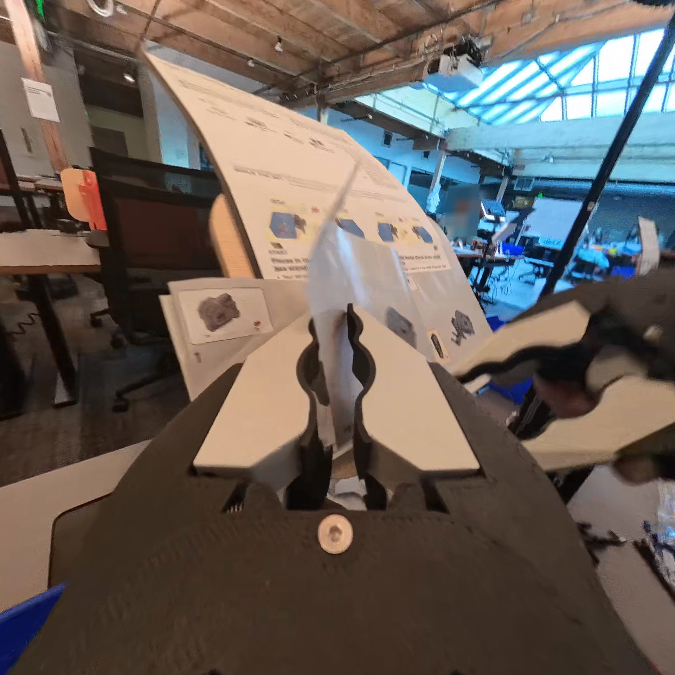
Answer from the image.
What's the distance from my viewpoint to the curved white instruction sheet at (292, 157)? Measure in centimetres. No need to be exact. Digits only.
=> 29
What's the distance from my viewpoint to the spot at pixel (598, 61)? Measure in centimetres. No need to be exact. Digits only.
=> 397
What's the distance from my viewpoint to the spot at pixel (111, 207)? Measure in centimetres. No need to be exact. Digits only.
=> 86
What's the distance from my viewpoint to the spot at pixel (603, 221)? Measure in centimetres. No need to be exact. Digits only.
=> 490
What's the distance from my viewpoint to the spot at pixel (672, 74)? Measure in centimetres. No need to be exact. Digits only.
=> 389
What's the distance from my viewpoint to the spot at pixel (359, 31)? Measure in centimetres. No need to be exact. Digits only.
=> 393
